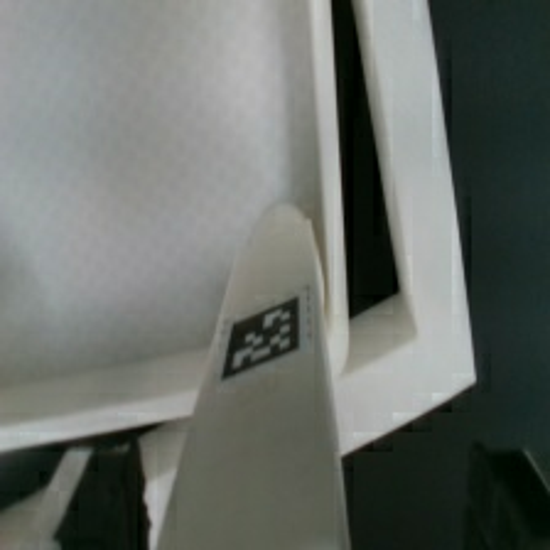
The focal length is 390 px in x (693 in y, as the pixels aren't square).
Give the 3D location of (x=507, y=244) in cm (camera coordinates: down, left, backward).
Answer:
(-0.7, -10.3, -17.6)

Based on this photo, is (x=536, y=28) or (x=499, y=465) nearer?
(x=499, y=465)

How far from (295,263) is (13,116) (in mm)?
138

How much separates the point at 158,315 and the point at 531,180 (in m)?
0.173

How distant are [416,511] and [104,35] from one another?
196mm

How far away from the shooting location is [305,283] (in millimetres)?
111

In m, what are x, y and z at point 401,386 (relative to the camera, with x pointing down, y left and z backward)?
(0.027, -0.050, -0.158)

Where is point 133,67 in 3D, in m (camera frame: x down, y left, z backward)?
(-0.049, 0.062, -0.167)

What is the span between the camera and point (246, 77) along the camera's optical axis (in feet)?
0.545

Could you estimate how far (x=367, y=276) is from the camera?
0.179m

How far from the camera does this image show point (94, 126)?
6.78 inches

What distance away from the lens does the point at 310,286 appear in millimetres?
110

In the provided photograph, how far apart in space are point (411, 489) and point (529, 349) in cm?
6.8

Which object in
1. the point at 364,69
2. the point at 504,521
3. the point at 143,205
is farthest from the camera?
the point at 143,205

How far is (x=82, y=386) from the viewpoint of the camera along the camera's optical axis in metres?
0.190

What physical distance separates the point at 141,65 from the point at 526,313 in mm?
185

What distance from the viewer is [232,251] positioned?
181mm

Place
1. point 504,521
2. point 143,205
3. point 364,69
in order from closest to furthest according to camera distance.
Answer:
1. point 504,521
2. point 364,69
3. point 143,205

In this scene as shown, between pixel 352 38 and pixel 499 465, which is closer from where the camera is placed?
pixel 499 465

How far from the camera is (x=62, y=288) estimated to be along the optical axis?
0.611 feet

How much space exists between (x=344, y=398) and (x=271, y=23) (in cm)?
9.3

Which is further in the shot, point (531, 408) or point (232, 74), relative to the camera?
point (531, 408)

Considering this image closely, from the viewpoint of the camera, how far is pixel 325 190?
0.154 m
